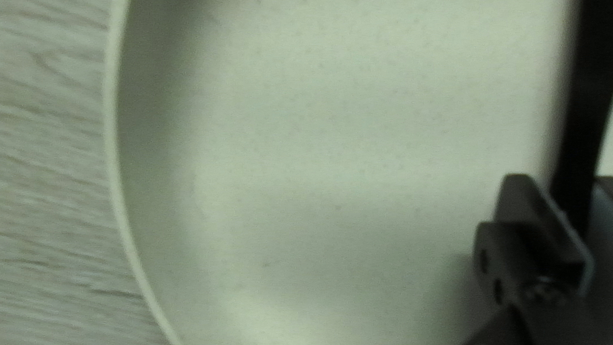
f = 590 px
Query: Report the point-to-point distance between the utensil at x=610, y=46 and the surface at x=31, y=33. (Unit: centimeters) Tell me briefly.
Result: About 13cm.
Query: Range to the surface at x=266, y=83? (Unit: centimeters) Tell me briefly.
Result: Depth: 14cm.
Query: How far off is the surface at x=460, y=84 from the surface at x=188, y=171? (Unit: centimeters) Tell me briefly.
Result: Looks like 7cm.
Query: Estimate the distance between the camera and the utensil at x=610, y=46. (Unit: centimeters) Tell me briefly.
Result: About 13cm.
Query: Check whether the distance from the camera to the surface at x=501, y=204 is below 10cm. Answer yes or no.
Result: No
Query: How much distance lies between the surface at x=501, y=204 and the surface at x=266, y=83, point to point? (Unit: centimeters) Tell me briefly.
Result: approx 7cm
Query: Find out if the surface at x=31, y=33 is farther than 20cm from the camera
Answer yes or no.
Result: No
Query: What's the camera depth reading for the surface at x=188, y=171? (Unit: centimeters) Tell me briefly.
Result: About 14cm.
